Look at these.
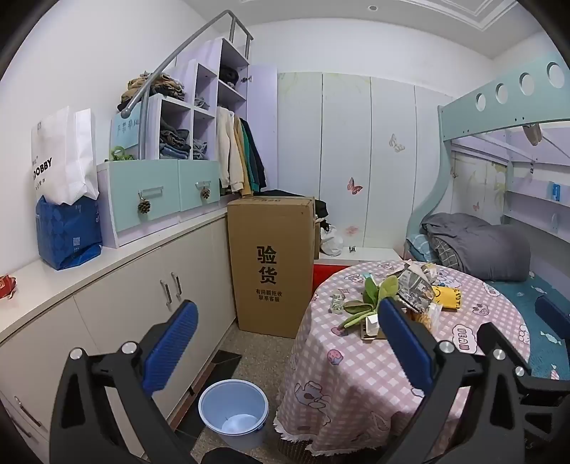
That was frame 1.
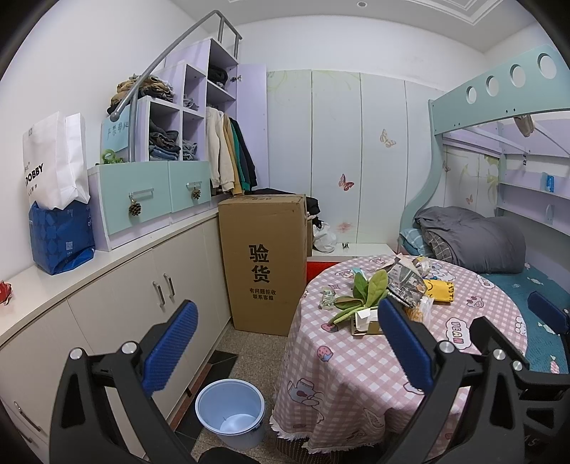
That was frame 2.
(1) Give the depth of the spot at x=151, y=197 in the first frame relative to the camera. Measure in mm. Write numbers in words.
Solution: seven hundred fourteen millimetres
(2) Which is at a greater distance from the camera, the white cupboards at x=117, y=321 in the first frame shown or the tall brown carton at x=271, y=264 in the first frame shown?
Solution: the tall brown carton
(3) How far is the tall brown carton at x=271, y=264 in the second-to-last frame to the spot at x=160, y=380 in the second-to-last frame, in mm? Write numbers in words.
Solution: one thousand one hundred two millimetres
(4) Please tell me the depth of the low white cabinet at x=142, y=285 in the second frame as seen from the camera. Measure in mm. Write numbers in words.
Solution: six hundred eight millimetres
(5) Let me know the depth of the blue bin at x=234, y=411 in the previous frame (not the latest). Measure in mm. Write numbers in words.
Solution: six hundred ninety-three millimetres
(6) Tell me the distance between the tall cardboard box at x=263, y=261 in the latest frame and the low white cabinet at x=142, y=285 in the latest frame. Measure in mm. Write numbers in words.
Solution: six hundred fifty-five millimetres
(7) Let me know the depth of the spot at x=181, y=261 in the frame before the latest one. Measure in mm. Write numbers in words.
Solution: seven hundred ninety-nine millimetres
